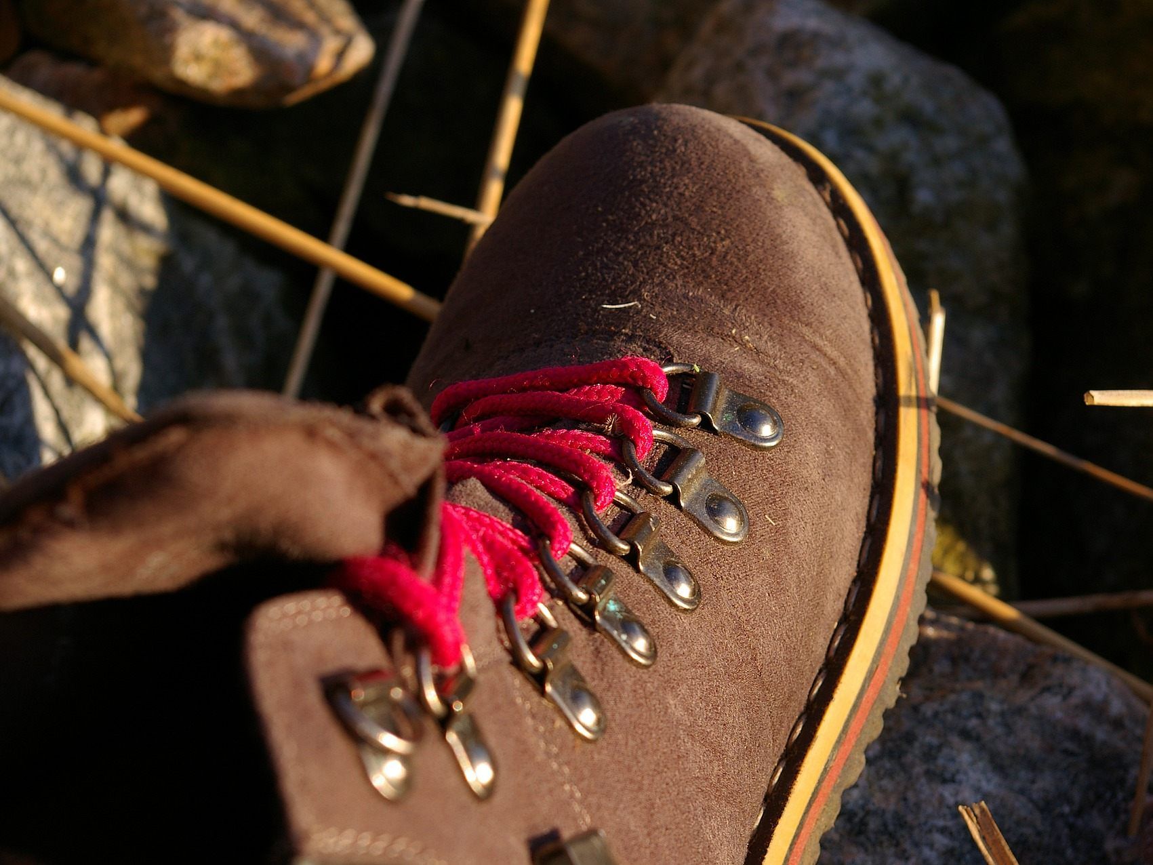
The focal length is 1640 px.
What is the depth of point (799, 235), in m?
0.401
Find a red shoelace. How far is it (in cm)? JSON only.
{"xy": [518, 478], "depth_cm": 33.2}
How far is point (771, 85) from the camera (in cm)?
55.6
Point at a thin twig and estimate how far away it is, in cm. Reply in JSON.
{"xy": [935, 339], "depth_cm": 45.0}
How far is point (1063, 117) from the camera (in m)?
0.591
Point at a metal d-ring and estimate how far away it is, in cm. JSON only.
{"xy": [458, 718], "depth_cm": 26.9}
